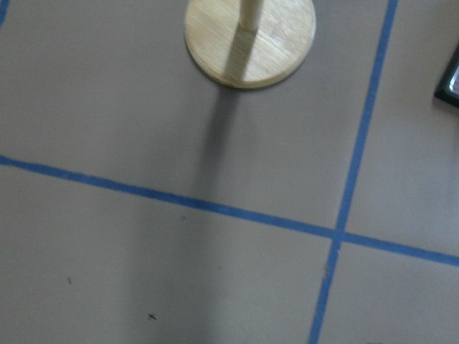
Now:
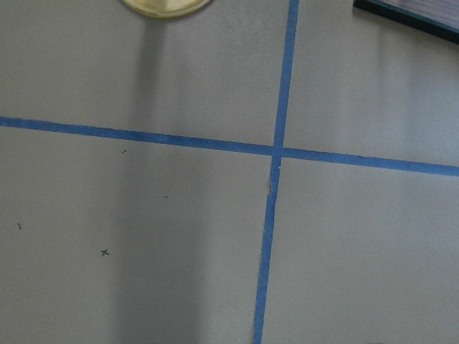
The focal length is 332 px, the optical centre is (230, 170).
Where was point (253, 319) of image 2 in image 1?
out of view
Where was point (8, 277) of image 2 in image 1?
[27, 304]
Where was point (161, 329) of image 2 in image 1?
out of view
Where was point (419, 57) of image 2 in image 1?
out of view
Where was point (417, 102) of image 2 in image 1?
out of view
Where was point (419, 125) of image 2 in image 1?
out of view
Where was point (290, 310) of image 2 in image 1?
out of view
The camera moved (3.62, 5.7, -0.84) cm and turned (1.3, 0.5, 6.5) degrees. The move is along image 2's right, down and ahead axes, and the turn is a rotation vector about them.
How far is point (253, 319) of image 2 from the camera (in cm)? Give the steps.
Same point in image 1: out of view, so can't triangulate
Depth ≈ 34.3 cm
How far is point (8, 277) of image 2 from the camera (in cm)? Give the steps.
Same point in image 1: (27, 304)
Lens distortion: small
Without the rotation = (27, 304) rotated by (-1.3, -0.5, -6.5) degrees = (38, 336)
Shift in y = 336 - 277 = 59 px
Pixels from centre = 336 - 170 = 166 px
Depth = (focal length · move down - pixels from centre · move ahead) / shift = (332 · 5.7 - 166 · (-0.84)) / 59 = (1892.4 - (-139.44)) / 59 = 2031.84 / 59 = 34.4 cm
